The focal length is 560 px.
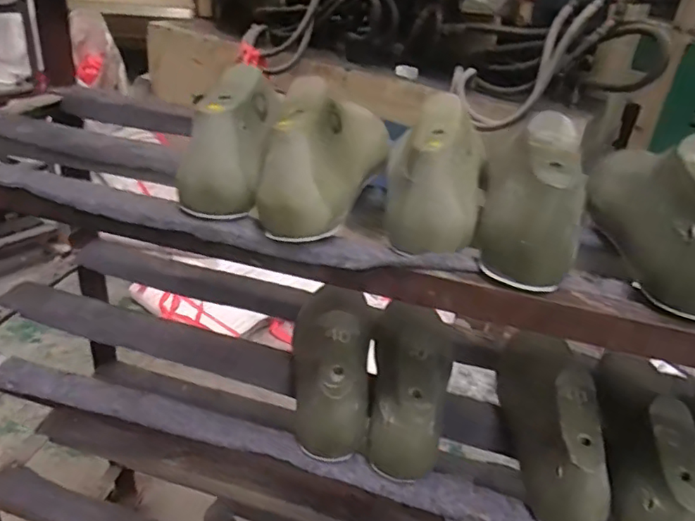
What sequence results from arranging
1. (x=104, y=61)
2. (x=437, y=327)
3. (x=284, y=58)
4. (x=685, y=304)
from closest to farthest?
(x=685, y=304)
(x=437, y=327)
(x=284, y=58)
(x=104, y=61)

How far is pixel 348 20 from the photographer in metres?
2.054

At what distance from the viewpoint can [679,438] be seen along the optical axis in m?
0.467

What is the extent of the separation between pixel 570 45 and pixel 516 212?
1186 mm

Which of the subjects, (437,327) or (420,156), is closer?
(420,156)

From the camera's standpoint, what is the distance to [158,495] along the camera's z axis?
3.779 ft

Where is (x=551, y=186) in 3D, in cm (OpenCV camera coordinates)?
(12.3, -4.5, 34.2)

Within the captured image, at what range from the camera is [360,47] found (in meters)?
1.700

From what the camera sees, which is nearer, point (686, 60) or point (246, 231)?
point (246, 231)

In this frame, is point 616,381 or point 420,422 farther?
point 616,381

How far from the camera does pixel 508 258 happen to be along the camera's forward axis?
360mm

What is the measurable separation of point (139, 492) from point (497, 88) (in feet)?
4.189

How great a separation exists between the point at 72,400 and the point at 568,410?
1.486 feet

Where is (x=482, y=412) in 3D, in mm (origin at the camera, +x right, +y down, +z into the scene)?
(140, 158, 588)

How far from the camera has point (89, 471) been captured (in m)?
1.178

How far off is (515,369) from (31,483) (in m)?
0.604

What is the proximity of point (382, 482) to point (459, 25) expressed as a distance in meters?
1.271

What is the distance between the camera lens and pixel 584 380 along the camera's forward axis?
0.506 metres

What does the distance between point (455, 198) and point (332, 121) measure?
0.364 feet

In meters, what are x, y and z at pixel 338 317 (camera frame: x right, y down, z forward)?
(-0.010, 0.058, 0.568)

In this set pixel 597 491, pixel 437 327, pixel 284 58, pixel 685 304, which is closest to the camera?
pixel 685 304

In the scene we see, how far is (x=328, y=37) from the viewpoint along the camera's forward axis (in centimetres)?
201.0

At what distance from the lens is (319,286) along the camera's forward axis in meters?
0.699
